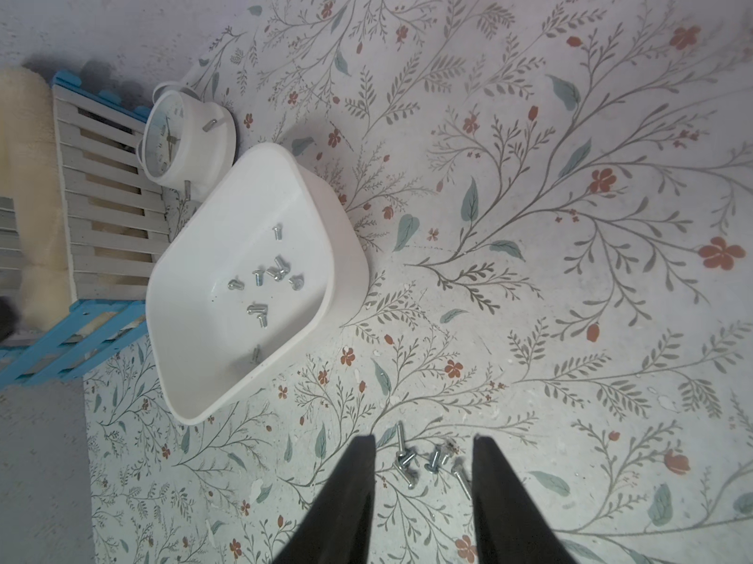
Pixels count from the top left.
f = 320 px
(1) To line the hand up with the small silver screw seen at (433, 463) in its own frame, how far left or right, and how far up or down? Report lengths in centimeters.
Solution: 0.8cm to the right, 14.5cm down
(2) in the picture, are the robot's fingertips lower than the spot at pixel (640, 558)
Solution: no
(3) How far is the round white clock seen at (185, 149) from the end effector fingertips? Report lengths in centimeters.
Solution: 39.8cm
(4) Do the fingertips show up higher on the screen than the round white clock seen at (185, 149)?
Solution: no
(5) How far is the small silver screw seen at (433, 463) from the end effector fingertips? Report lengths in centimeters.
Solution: 17.4cm
